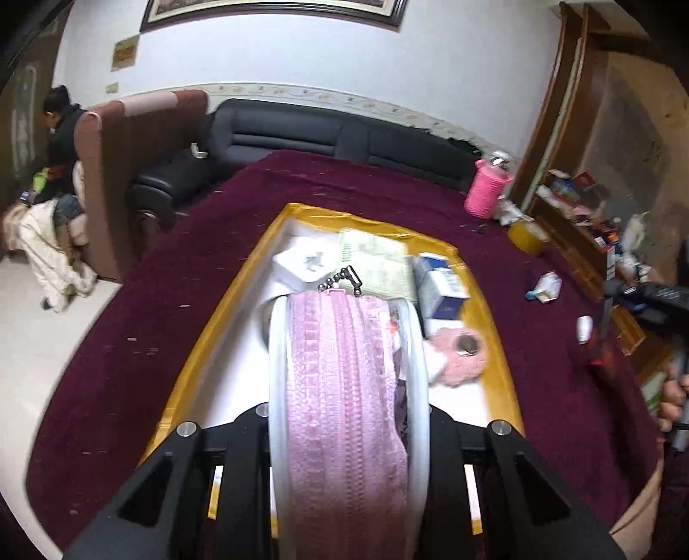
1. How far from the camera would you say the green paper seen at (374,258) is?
~0.251 m.
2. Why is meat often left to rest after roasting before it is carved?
Resting helps the meat hold on to its juices when it is cut.
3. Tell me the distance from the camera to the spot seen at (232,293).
~0.187 m.
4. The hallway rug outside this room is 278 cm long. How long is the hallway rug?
278 cm
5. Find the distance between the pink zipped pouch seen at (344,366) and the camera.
~0.071 m.
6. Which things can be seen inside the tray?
A pink zipped item, small boxes, pale green paper and a fluffy pink item
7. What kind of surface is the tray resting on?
It rests on a surface covered with a dark maroon cloth.
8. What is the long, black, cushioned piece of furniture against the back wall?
It is a sofa.
